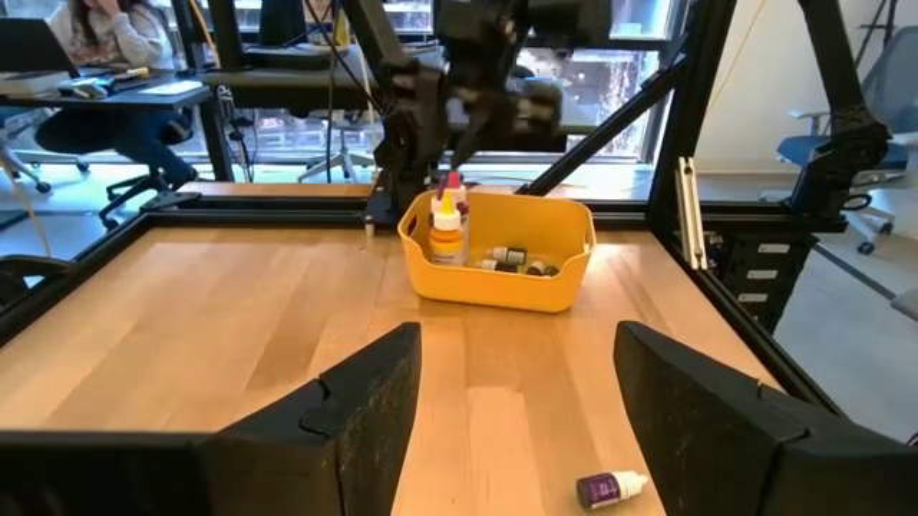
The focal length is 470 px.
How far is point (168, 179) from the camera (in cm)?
234.4
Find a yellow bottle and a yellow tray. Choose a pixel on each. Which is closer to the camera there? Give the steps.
Yellow bottle: pixel (445, 238), depth ≈ 48.2 cm
Yellow tray: pixel (540, 224), depth ≈ 56.8 cm
Compare the depths: 48.2 < 56.8
Closer: yellow bottle
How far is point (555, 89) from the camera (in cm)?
44.6
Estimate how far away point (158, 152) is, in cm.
223.3
